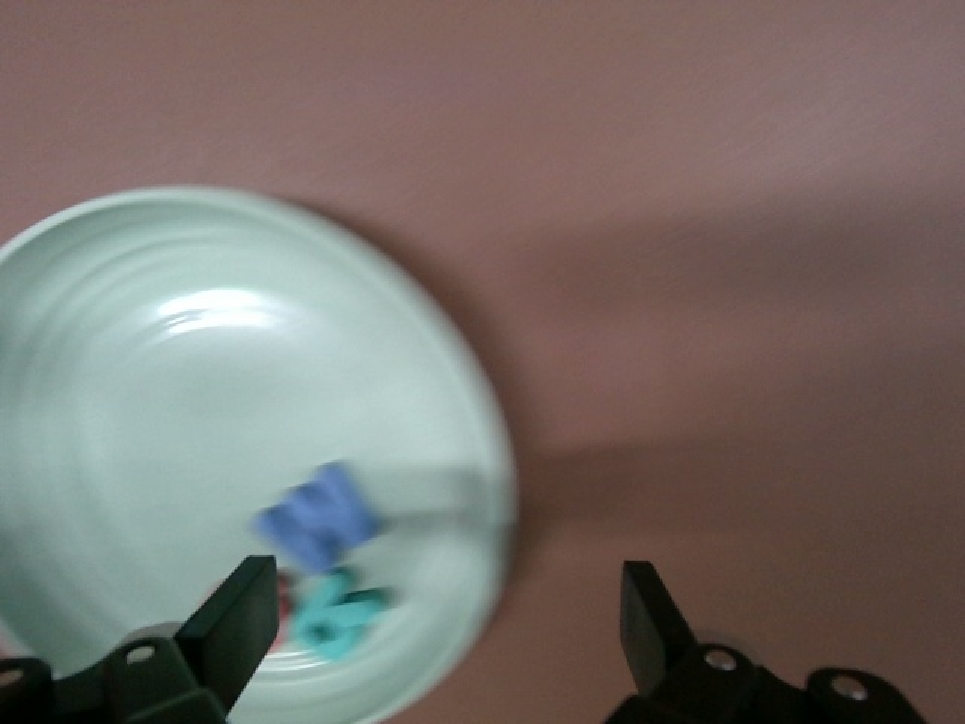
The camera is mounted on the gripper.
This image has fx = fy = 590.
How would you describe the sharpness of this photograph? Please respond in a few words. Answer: Noticeably blurry overall
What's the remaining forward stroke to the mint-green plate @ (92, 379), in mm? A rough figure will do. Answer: 53mm
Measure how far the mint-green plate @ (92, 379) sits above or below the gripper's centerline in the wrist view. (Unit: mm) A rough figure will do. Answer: Up: 54mm
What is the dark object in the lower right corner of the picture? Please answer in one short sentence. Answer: It is a black finger of the gripper.
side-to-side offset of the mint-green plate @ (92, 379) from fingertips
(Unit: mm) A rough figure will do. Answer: Left: 135mm
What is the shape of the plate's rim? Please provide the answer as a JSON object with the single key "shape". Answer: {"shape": "round"}
